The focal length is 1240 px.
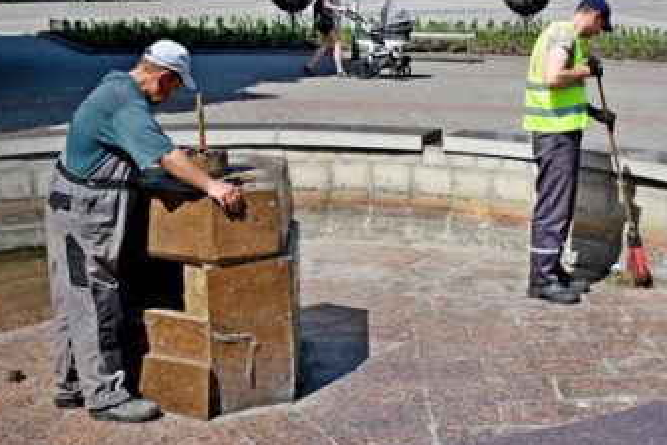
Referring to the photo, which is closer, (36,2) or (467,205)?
(467,205)

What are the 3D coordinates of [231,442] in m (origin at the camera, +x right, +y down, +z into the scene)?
(-0.45, 0.97, 5.53)

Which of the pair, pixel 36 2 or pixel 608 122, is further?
pixel 36 2

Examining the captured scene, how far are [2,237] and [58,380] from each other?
11.8 feet

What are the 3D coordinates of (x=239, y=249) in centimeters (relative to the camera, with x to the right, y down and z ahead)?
(-41, 12, 551)

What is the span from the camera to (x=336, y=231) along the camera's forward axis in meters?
9.61

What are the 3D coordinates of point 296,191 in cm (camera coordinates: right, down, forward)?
(-28, -24, 960)

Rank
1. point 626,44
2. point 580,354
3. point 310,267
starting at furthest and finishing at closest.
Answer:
point 626,44, point 310,267, point 580,354

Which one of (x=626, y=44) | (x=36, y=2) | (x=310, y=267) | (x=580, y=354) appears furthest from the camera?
(x=36, y=2)

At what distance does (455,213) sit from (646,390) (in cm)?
339

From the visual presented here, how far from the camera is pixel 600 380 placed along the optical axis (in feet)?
20.8

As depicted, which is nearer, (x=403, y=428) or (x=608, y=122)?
(x=403, y=428)

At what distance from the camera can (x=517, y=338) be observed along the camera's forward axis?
7043 mm

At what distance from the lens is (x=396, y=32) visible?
20415 millimetres

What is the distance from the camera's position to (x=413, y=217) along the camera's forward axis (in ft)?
31.3

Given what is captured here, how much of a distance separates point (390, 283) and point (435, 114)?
747 cm

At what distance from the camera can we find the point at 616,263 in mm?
8496

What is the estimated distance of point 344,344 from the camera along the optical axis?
6.97 meters

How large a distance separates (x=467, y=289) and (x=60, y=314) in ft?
10.5

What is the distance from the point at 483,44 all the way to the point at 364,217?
17.6m

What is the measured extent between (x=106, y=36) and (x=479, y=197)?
17.8 meters

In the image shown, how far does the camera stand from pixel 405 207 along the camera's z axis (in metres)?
9.53

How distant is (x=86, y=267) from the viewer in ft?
18.1
